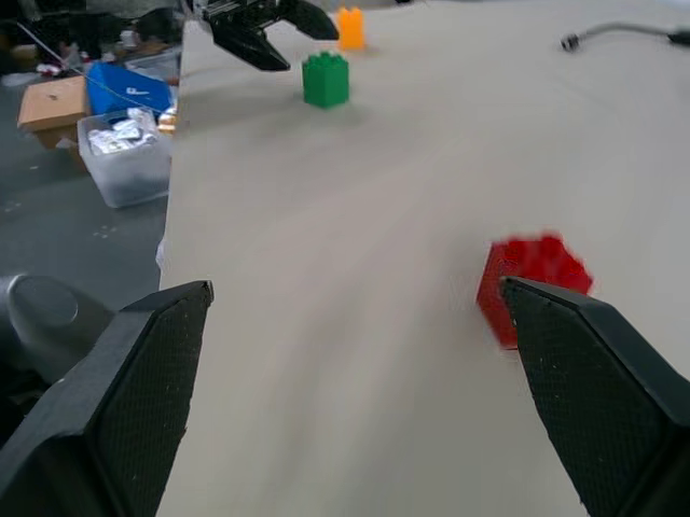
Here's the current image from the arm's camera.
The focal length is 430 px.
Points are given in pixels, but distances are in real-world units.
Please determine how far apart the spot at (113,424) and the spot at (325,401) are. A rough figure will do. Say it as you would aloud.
five inches
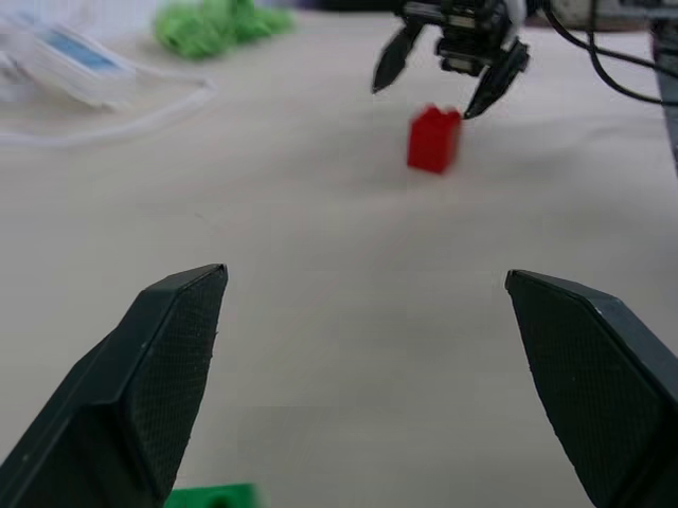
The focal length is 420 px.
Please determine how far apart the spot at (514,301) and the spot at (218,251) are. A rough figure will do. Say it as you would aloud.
seven inches
